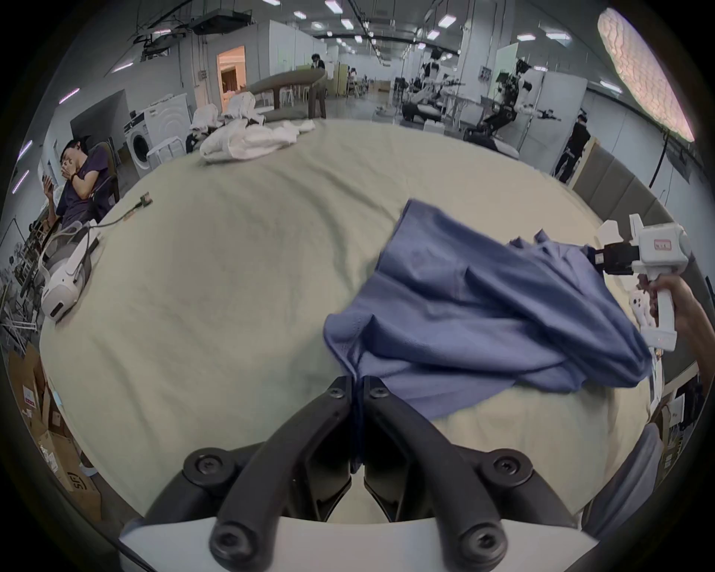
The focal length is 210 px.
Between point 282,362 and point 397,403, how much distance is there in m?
0.118

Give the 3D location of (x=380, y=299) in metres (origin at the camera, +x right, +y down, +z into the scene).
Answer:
(0.021, 0.012, 0.199)

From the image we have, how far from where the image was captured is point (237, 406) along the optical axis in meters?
0.137

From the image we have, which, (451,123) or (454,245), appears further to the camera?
(451,123)

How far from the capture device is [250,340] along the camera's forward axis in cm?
17.1

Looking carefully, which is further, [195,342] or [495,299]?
[495,299]

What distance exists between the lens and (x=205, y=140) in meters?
0.384

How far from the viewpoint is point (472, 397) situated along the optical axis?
0.489 ft

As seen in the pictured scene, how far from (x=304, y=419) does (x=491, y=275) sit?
236 mm

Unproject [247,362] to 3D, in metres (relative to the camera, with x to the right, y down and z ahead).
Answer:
(-0.096, 0.066, 0.160)

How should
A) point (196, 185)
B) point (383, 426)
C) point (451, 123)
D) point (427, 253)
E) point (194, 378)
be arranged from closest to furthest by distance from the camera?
1. point (383, 426)
2. point (194, 378)
3. point (427, 253)
4. point (196, 185)
5. point (451, 123)

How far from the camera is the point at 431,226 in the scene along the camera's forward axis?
27.1 centimetres

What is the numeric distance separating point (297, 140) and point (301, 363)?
1.966 feet

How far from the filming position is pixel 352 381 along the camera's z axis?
102mm

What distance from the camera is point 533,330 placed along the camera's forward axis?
0.589 feet

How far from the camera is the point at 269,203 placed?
292 mm

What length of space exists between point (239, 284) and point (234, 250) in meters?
0.057

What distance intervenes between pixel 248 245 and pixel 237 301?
0.081 meters

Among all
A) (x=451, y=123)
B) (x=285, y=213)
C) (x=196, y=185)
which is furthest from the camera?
(x=451, y=123)

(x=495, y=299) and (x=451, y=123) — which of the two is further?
(x=451, y=123)

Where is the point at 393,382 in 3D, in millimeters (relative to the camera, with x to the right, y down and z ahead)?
(27, 73, 150)

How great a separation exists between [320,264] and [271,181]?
0.232m

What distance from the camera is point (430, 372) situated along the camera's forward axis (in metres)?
0.158
